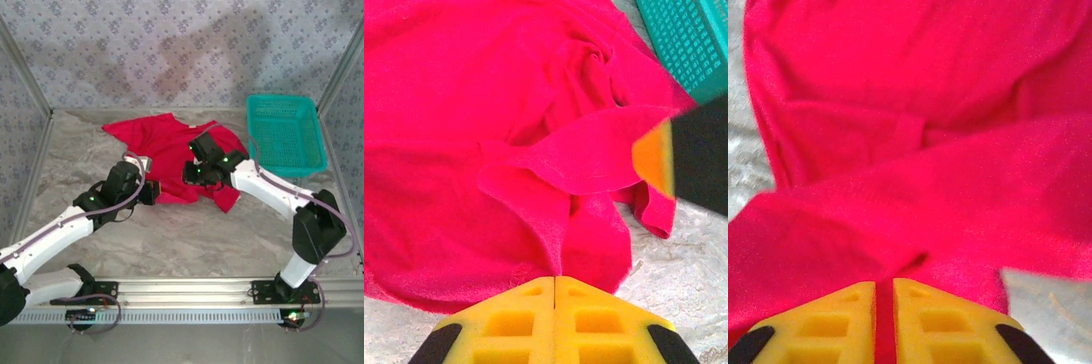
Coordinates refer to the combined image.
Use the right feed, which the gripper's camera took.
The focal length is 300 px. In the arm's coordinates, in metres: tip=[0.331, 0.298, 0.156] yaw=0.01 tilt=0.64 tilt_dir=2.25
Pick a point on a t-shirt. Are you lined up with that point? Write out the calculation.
T-shirt: pixel (941, 114)
Spot straight below the gripper: (938, 254)
Offset right in the image ~ -0.011 m
Offset up in the image ~ 0.089 m
Image right, in the arm's axes = (cos(yaw), sin(yaw)) = (cos(0.01), sin(0.01)) = (1.000, 0.010)
Image up, in the arm's axes = (-sin(yaw), cos(yaw)) = (-0.010, 1.000)
Move = offset right * image right + offset up * image up = -0.011 * (1.000, 0.010) + 0.089 * (-0.010, 1.000) = (-0.012, 0.089) m
Target = tip + move = (0.331, 0.298) + (-0.012, 0.089) = (0.319, 0.387) m
Length of the move = sqrt((-0.012)**2 + 0.089**2) = 0.090 m
Lined up (within 0.02 m)? 0.090 >= 0.02, so no
